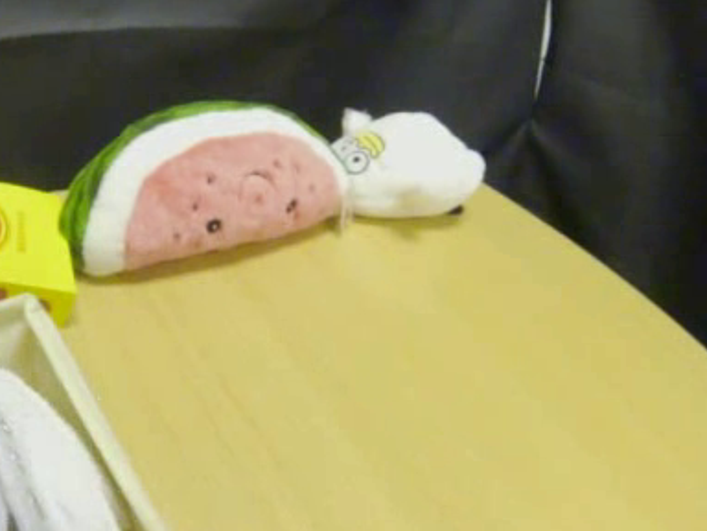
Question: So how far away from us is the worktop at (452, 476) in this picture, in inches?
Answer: about 15 inches

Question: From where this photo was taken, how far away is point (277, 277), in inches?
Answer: about 22 inches

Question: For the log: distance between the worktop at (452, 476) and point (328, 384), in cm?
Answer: about 12 centimetres

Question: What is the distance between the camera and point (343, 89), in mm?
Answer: about 929 millimetres

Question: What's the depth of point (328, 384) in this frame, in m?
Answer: about 0.44 metres

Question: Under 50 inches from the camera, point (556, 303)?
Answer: yes

